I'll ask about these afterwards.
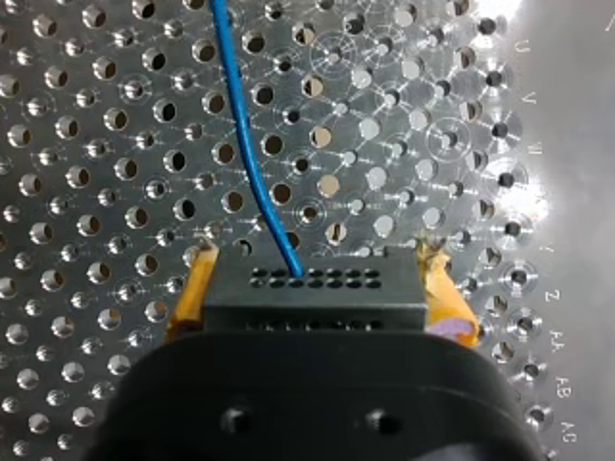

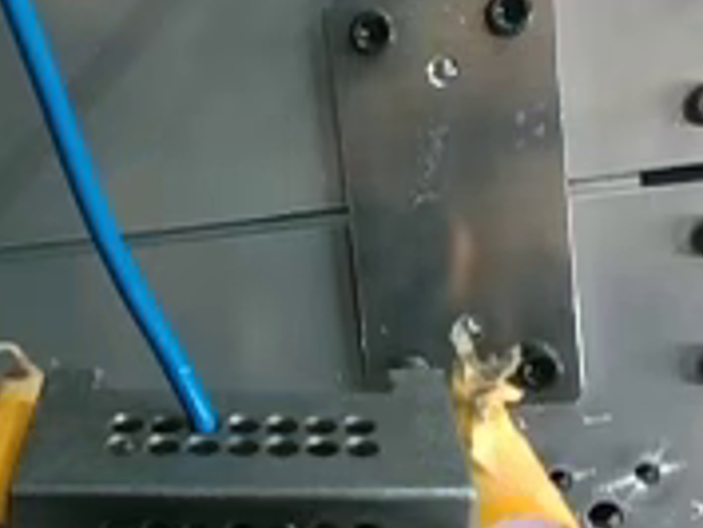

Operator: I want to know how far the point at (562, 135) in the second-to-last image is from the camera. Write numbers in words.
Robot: Two hundred forty-two millimetres.
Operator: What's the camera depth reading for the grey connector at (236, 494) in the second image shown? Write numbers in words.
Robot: One hundred four millimetres.
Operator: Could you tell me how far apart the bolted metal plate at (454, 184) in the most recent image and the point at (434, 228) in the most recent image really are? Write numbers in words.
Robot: Eleven millimetres.
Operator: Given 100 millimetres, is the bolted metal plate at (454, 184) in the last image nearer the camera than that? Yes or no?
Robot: No.
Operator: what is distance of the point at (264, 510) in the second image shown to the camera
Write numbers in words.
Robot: One hundred four millimetres.
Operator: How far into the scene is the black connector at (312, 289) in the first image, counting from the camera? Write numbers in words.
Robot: One hundred nine millimetres.
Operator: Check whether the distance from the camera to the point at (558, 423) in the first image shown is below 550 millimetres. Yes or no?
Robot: Yes.
